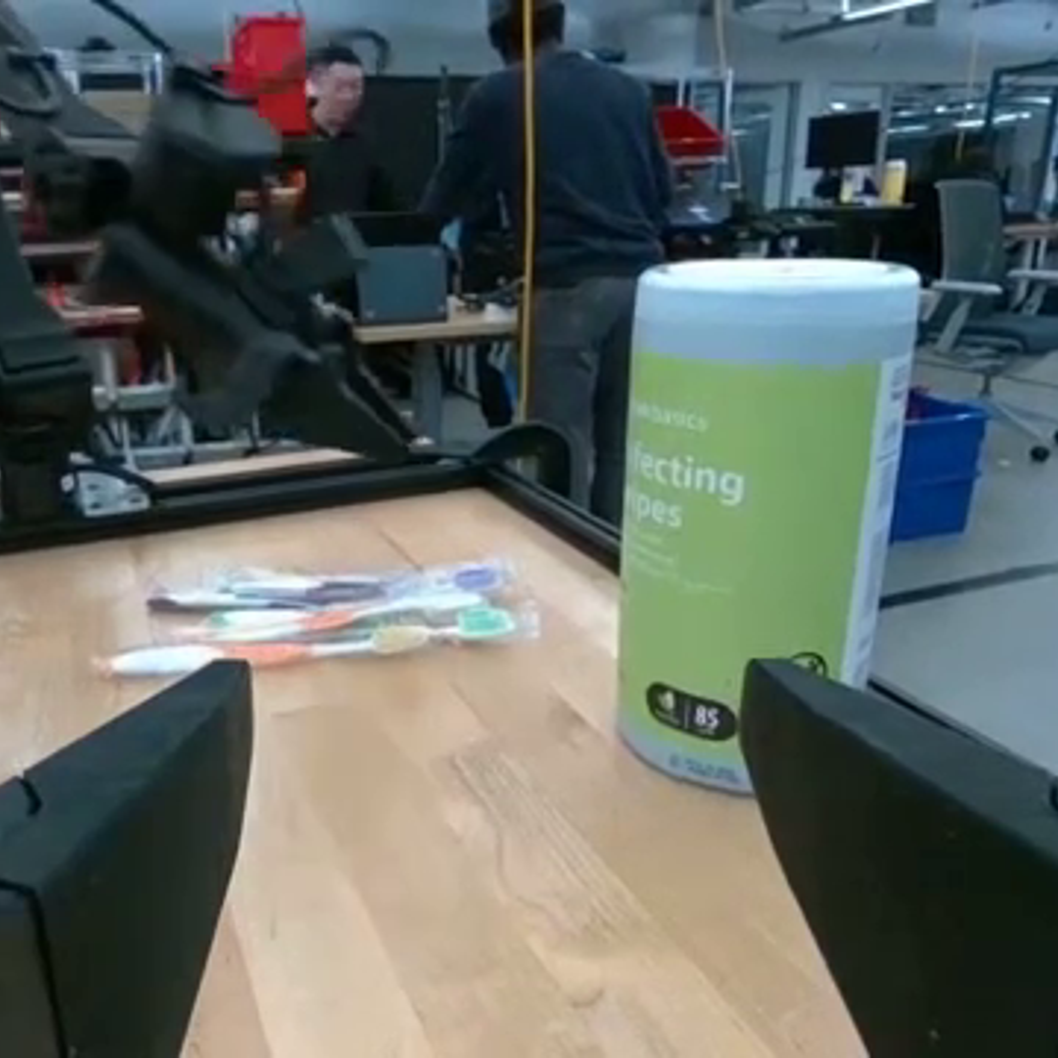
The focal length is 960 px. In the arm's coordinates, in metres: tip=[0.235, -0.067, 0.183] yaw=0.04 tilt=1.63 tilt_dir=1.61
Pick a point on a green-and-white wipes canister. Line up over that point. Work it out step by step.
Green-and-white wipes canister: at (774, 339)
Going straight down, the gripper lands: below the picture
Gap right in the picture ≈ 0.123 m
Gap up in the picture ≈ 0.243 m
Picture right, in the arm's axes = (cos(yaw), sin(yaw)) = (cos(0.04), sin(0.04)) = (0.999, 0.040)
Picture up, in the arm's axes = (-sin(yaw), cos(yaw)) = (-0.040, 0.999)
Move = gap right * picture right + gap up * picture up = 0.123 * (0.999, 0.040) + 0.243 * (-0.040, 0.999) = (0.113, 0.248) m
New position = tip + move = (0.235, -0.067) + (0.113, 0.248) = (0.348, 0.181) m
Length of the move = sqrt(0.113^2 + 0.248^2) = 0.273 m
Already lined up (within 0.02 m)? 0.273 >= 0.02, so no
